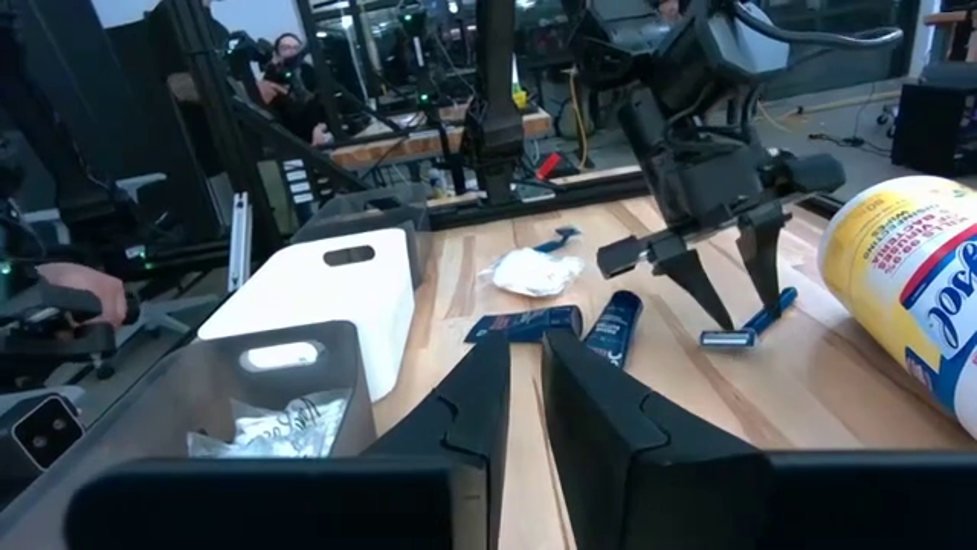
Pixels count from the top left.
> How far is it, along the gripper's heading, from the fingertips to the blue razor at (x=753, y=326)? Round it.
~0.25 meters
